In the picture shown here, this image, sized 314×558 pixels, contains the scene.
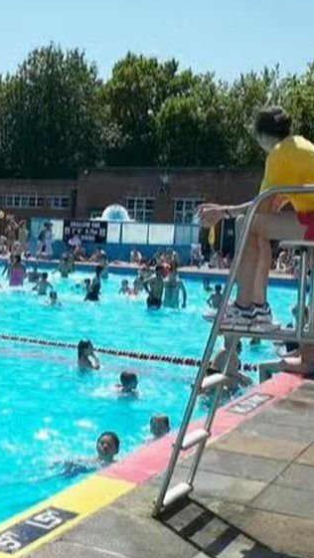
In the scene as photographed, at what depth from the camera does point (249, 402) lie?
733 cm

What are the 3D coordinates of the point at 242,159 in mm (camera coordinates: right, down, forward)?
(6136, -8489, 54663)

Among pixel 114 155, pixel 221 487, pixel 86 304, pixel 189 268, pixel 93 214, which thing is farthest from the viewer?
pixel 114 155

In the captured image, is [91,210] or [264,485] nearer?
[264,485]

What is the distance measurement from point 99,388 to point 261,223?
362 inches

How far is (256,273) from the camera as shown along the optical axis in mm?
4225

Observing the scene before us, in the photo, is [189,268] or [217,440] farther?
[189,268]

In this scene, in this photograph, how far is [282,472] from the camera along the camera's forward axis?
5172 millimetres

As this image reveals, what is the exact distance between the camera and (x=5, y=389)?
13.0m

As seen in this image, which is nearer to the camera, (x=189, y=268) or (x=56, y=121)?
(x=189, y=268)

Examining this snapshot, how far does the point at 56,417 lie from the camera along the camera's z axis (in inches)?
453

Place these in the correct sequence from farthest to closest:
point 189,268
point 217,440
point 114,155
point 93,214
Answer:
point 114,155, point 93,214, point 189,268, point 217,440

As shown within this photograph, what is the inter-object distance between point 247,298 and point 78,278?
91.4ft

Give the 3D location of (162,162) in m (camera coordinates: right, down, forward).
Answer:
(0.42, -8.60, 57.01)

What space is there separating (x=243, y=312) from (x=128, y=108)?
5665 centimetres

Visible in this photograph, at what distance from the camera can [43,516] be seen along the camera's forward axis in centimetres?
417

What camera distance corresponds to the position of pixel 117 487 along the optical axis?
4.69m

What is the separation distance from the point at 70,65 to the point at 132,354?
151 ft

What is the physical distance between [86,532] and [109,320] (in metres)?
17.6

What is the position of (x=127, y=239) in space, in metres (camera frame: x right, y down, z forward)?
(-1.48, -2.00, 38.74)

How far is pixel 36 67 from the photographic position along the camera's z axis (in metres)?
57.4

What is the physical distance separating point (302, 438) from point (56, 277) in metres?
26.4

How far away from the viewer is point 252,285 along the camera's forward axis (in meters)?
4.23
